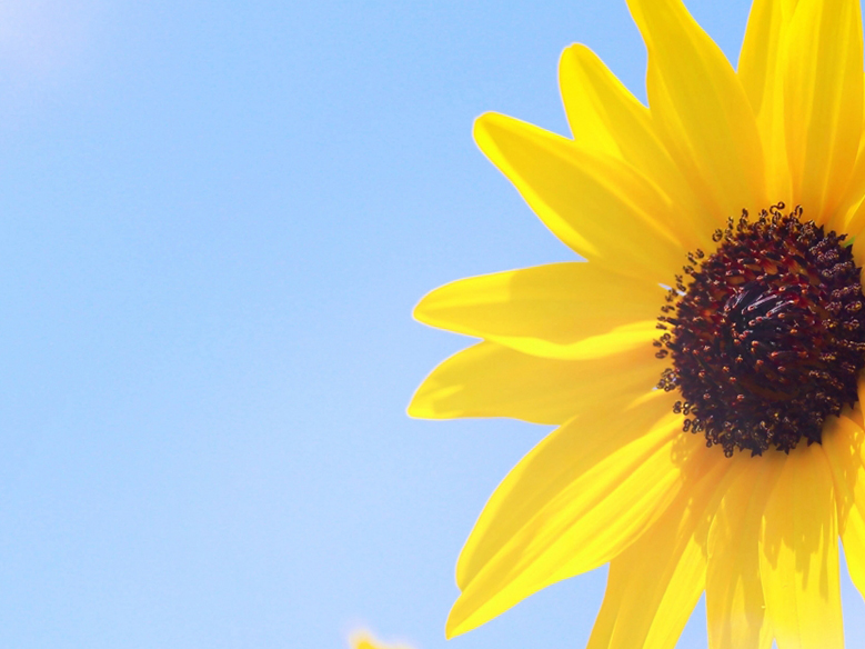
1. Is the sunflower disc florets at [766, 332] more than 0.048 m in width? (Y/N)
N
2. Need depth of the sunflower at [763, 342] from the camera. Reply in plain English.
The distance between the camera and the sunflower at [763, 342] comes out to 0.182 m.
